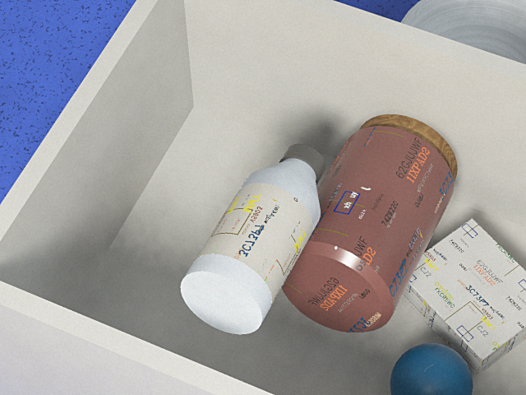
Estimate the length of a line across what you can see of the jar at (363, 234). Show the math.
Actual size ~ 16.4 cm
Opposite edges: (319, 323), (420, 121)
Size in pixels = sqrt((420 - 319)**2 + (323 - 121)**2) = 226 px
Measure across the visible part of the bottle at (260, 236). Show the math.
Actual size ~ 5.5 cm
Opposite edges: (224, 214), (297, 258)
Size in pixels = sqrt((297 - 224)**2 + (258 - 214)**2) = 85 px
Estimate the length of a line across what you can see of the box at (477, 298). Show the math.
Actual size ~ 9.3 cm
Opposite edges: (430, 248), (519, 343)
Size in pixels = sqrt((519 - 430)**2 + (343 - 248)**2) = 130 px
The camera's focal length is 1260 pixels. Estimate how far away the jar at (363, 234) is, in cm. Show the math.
Depth = focal length * actual size / size in pixels = 1260 * 16.4 / 226 = 91.4 cm
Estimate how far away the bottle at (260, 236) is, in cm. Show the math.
Depth = focal length * actual size / size in pixels = 1260 * 5.5 / 85 = 81.5 cm
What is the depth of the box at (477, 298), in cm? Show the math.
Depth = focal length * actual size / size in pixels = 1260 * 9.3 / 130 = 90.1 cm
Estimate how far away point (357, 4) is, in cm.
109.6
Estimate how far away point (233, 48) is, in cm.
94.6
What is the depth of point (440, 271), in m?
0.916
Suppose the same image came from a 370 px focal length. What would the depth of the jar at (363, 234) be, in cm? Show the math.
Depth = focal length * actual size / size in pixels = 370 * 16.4 / 226 = 26.8 cm
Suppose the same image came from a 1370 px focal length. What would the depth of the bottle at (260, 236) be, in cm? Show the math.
Depth = focal length * actual size / size in pixels = 1370 * 5.5 / 85 = 88.6 cm
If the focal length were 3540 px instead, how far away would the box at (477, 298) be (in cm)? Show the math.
Depth = focal length * actual size / size in pixels = 3540 * 9.3 / 130 = 253.2 cm
